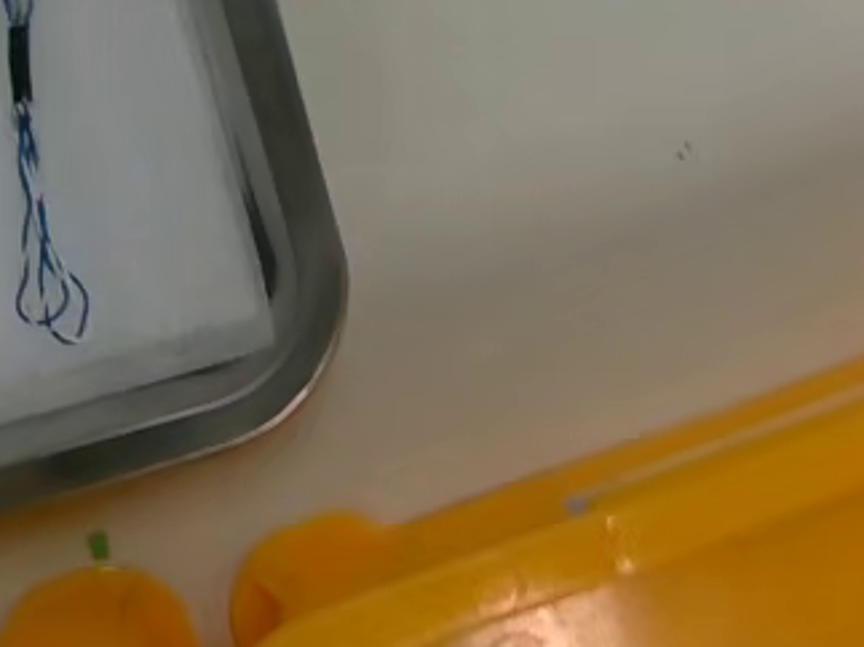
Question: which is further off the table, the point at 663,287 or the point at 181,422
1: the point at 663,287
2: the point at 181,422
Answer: 2

